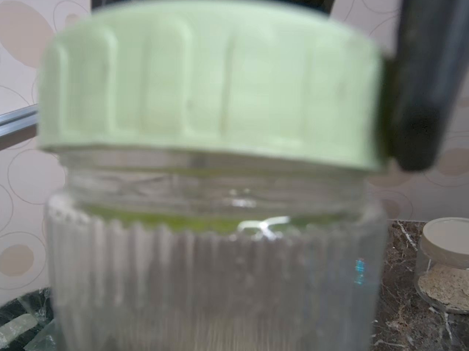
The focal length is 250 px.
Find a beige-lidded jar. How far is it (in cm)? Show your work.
Pixel: (458, 259)
Opposite edges: (447, 311), (466, 218)
Span in pixels = sqrt((466 - 447)**2 + (311 - 218)**2) = 95 px
Actual span ~ 13.2 cm
Distance = focal length * actual span / span in pixels = 250 * 13.2 / 95 = 34.7 cm
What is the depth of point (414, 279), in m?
0.416
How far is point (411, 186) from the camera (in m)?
0.571
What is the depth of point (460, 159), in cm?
50.6
